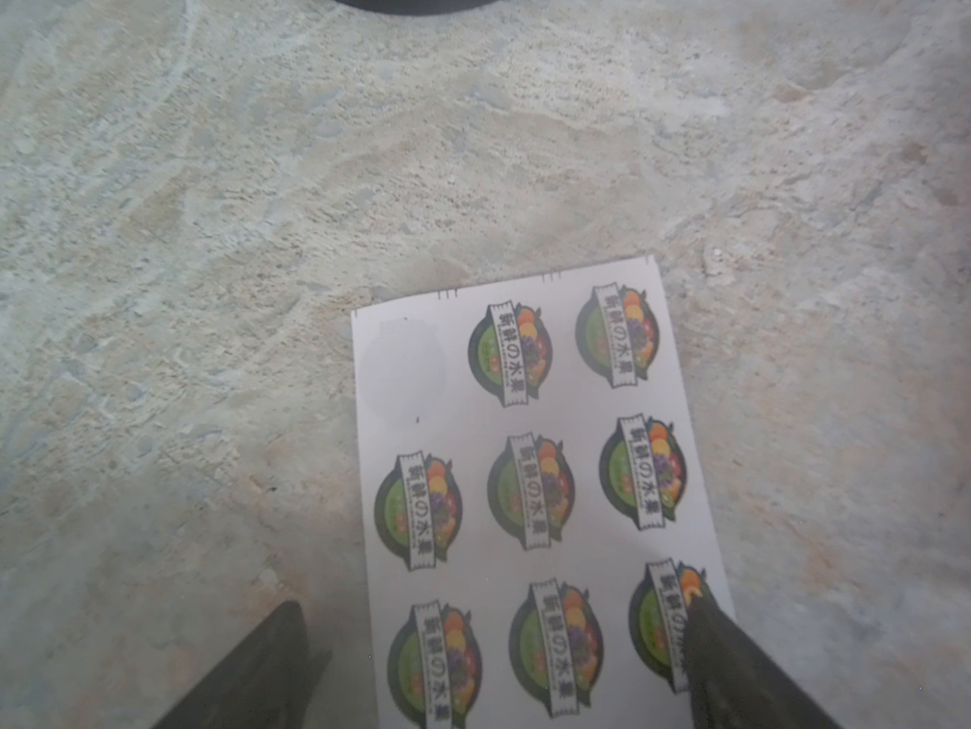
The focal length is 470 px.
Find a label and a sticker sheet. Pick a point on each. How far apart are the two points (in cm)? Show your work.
Label: at (606, 292), depth: about 11.3 cm
Sticker sheet: at (540, 536), depth: about 9.8 cm
Difference in the image plane: about 5.2 cm
Depth difference = 11.3 - 9.8 = 1.5 cm
Distance = sqrt(difference in the image plane^2 + depth difference^2) = sqrt(5.2^2 + 1.5^2) = 5.4 cm
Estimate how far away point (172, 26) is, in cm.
13.9
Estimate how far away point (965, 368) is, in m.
0.106
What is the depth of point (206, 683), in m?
0.070
